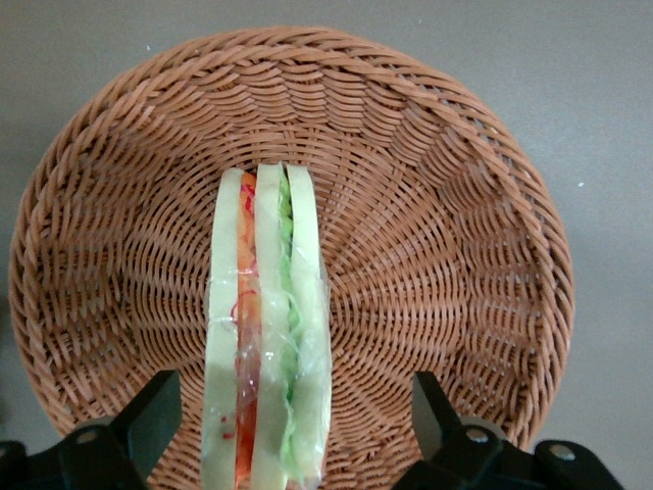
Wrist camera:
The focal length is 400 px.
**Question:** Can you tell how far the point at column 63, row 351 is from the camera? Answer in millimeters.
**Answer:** 225

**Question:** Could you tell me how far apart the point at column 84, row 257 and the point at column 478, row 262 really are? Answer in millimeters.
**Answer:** 226

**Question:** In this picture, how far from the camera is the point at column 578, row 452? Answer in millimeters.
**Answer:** 94

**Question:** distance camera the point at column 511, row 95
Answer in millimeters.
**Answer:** 227

